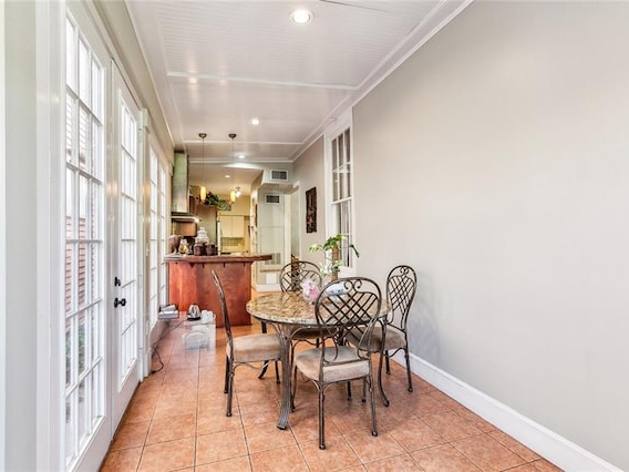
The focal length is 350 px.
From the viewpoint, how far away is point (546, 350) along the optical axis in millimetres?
2002

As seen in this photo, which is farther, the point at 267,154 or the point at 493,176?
the point at 267,154

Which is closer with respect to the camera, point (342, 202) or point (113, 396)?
point (113, 396)

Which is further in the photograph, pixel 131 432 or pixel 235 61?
pixel 235 61

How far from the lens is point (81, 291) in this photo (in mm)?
1706

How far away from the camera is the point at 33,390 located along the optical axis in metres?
1.19

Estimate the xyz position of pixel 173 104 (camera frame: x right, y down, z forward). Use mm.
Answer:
(-1735, -1613, 4276)

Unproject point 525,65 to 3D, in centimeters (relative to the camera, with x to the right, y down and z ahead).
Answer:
(127, -103, 210)

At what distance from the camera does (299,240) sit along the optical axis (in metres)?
7.17

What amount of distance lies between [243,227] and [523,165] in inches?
450

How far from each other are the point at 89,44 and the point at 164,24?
1.16 meters

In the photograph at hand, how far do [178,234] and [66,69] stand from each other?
562 cm

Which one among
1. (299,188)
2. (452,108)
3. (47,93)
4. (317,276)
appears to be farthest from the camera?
(299,188)

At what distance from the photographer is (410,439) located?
7.18 feet

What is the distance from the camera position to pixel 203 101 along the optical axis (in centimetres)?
421

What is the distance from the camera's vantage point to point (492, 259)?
2.36 m

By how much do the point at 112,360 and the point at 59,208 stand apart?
1.18 metres

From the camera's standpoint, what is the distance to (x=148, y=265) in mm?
3506

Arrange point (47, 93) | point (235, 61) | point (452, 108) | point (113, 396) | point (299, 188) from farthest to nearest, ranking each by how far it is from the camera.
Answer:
point (299, 188), point (235, 61), point (452, 108), point (113, 396), point (47, 93)

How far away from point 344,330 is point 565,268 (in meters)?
1.32

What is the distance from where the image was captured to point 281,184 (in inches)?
302

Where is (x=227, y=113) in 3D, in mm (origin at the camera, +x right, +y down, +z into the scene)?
(-1160, -1633, 4644)

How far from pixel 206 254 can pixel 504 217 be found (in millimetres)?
4102
